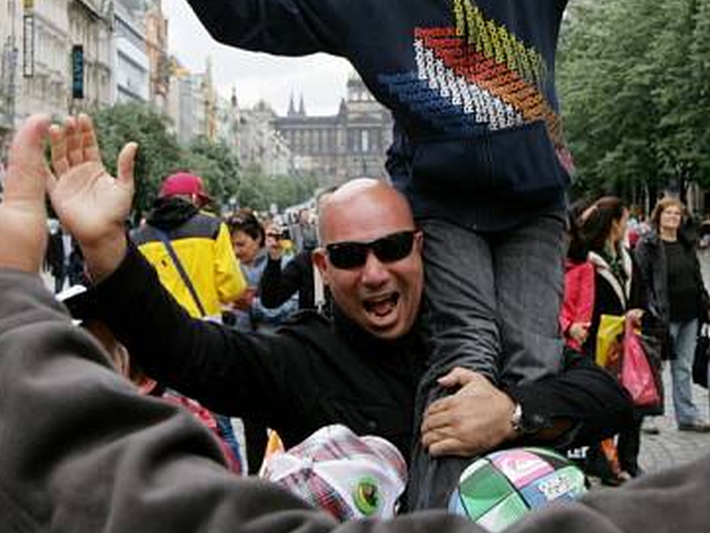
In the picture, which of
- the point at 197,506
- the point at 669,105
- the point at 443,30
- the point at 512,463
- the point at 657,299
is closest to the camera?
the point at 197,506

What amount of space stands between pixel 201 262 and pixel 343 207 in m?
5.33

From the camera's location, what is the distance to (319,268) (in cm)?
332

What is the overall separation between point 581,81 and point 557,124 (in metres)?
58.3

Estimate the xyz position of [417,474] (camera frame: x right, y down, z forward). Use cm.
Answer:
(12, 40, 291)

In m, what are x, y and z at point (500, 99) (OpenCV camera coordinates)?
(0.29, -0.33, 2.94)

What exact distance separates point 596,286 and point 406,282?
21.2ft

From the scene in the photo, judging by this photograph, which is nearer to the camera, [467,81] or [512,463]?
[512,463]

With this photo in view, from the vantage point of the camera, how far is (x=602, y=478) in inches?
368

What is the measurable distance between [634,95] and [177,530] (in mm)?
54762

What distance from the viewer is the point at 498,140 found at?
2946 millimetres

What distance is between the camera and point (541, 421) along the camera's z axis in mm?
2820

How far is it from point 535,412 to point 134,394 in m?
1.58

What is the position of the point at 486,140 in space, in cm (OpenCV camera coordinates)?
(26, -25, 294)

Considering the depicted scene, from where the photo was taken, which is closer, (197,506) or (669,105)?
(197,506)

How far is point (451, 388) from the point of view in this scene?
9.37 ft

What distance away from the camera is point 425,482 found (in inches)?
111

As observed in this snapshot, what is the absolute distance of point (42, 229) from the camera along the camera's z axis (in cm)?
145

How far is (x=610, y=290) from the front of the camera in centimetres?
955

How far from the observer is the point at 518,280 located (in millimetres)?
3076

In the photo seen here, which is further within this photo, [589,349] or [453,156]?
[589,349]

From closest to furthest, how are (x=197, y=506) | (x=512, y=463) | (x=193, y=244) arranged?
(x=197, y=506), (x=512, y=463), (x=193, y=244)

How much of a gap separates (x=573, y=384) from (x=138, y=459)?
70.5 inches
